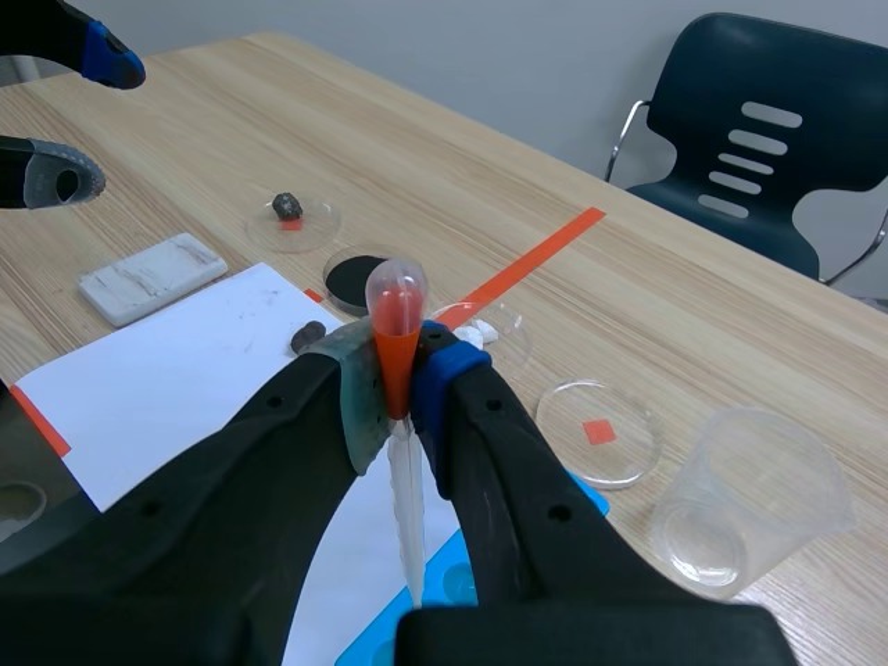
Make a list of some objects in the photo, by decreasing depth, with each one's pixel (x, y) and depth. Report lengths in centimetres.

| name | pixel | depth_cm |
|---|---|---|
| dark blue chair | [759, 117] | 107.0 |
| clear petri dish | [319, 222] | 55.2 |
| dark stone | [286, 207] | 53.5 |
| clear petri dish | [346, 274] | 49.5 |
| clear petri dish | [512, 348] | 45.6 |
| white pebble | [489, 333] | 45.4 |
| white pebble | [471, 335] | 44.0 |
| dark stone | [312, 332] | 42.3 |
| clear petri dish | [604, 434] | 40.4 |
| white paper sheet | [126, 403] | 38.0 |
| clear plastic cup | [756, 486] | 31.8 |
| blue plastic tray | [448, 579] | 29.9 |

